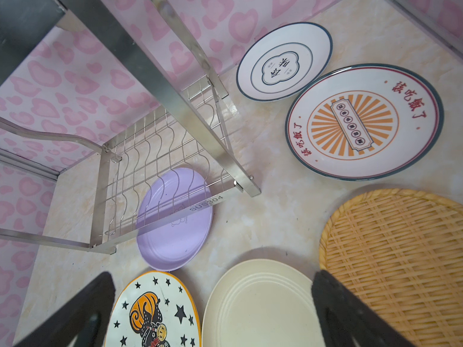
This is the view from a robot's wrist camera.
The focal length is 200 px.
what's the camera-frame offset from the lilac plate at (170,245) to the dish rack at (192,113) (left/right, up/down, forward/back)?
0.070 meters to the right, 0.192 meters up, 0.251 meters back
Seen in the photo, is the lilac plate at (170,245) positioned left or right of the wicker plate at (409,249)?
Left
From the wicker plate at (409,249), is the dish rack at (192,113) down or up in the frame?
Up
If the lilac plate at (170,245) is the reference, is the wicker plate at (409,249) farther from the camera or closer?
Closer
